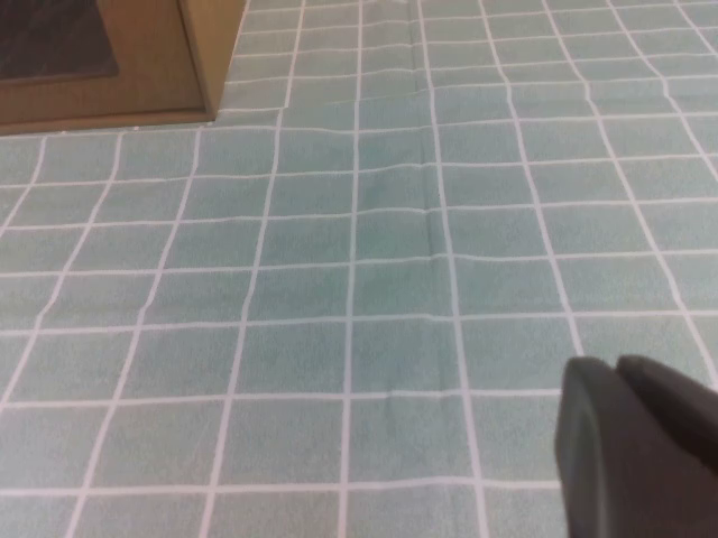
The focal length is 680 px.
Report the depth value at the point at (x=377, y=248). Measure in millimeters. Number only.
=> 332
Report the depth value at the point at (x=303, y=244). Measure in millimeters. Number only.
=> 338
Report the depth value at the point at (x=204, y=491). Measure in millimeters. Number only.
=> 243
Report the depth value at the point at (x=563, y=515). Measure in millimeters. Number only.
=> 224
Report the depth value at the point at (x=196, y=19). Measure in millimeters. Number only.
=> 384
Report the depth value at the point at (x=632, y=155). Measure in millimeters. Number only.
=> 368
